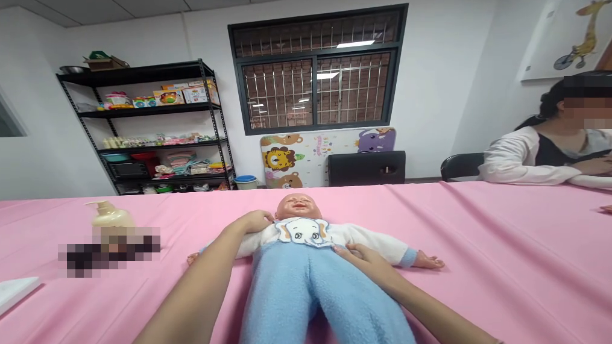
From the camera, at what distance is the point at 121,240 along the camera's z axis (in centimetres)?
34.6

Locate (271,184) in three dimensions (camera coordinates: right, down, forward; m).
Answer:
(-0.427, 0.214, 2.378)

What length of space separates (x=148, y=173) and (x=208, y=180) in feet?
2.770

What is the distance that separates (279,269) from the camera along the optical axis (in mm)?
269

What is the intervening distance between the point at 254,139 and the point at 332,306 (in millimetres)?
2209

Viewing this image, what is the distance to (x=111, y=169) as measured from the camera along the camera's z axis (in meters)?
2.086

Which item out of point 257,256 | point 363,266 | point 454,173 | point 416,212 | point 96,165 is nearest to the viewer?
point 363,266

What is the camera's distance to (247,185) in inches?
86.86

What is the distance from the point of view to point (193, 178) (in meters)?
2.147

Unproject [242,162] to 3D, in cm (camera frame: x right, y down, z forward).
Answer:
(-79.0, -16.2, 230.0)

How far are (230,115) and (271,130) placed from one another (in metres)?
0.514

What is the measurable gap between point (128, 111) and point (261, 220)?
2.519 metres

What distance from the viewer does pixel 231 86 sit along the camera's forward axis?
6.727 feet

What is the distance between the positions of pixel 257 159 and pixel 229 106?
830 millimetres

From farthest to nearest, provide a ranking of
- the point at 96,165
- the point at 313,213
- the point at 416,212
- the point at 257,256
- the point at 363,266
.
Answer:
the point at 96,165 > the point at 416,212 > the point at 313,213 > the point at 257,256 > the point at 363,266

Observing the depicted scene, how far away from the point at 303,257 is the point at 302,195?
8.83 inches

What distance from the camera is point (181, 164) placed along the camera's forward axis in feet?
6.939

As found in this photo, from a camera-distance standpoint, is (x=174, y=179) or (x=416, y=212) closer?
(x=416, y=212)

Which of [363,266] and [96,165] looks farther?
[96,165]

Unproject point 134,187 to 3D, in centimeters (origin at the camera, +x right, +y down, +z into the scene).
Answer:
(-252.5, 28.4, 240.7)

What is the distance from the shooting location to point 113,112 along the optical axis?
1798mm

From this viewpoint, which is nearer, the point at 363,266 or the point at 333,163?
the point at 363,266

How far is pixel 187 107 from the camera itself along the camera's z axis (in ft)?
6.020
